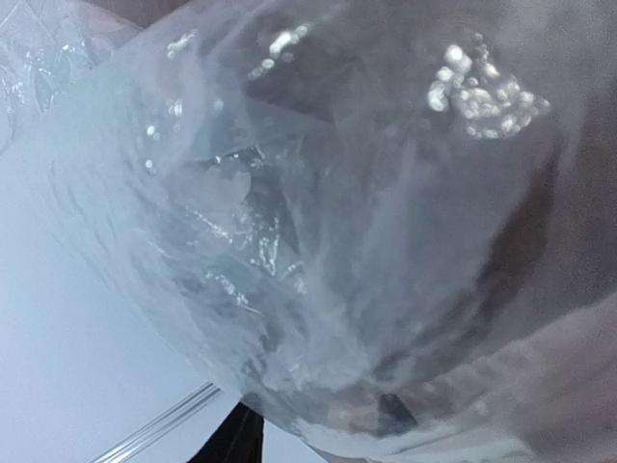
measured depth of the point at (113, 412): 55.0 cm
the point at (52, 378) range from camera: 46.0 cm
depth reading for the point at (145, 420): 60.1 cm
the point at (73, 397) depth estimate: 49.0 cm
